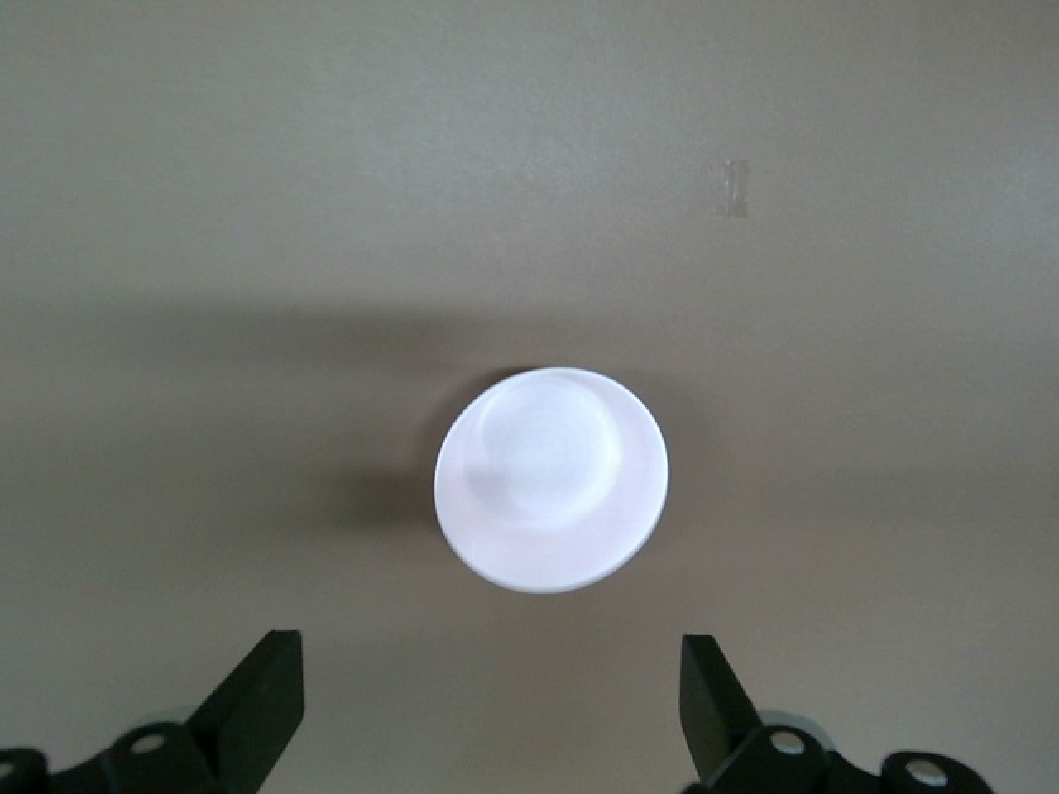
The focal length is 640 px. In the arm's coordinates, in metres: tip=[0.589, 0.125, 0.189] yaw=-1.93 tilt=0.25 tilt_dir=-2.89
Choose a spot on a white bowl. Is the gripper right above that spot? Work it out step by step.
White bowl: pixel (553, 463)
Going straight down, the gripper lands at: (462, 423)
Gap right in the picture ≈ 0.050 m
Gap up in the picture ≈ -0.029 m
Picture right, in the arm's axes = (cos(yaw), sin(yaw)) = (cos(-1.93), sin(-1.93)) = (-0.352, -0.936)
Picture up, in the arm's axes = (-sin(yaw), cos(yaw)) = (0.936, -0.352)
Move = gap right × picture right + gap up × picture up = 0.050 × (-0.352, -0.936) + (-0.029) × (0.936, -0.352) = (-0.045, -0.037) m
Target = tip + move = (0.589, 0.125) + (-0.045, -0.037) = (0.544, 0.088) m
Length of the move = √((-0.045)² + (-0.037)²) = 0.058 m
Lined up (within 0.02 m)? 0.058 ≥ 0.02, so no
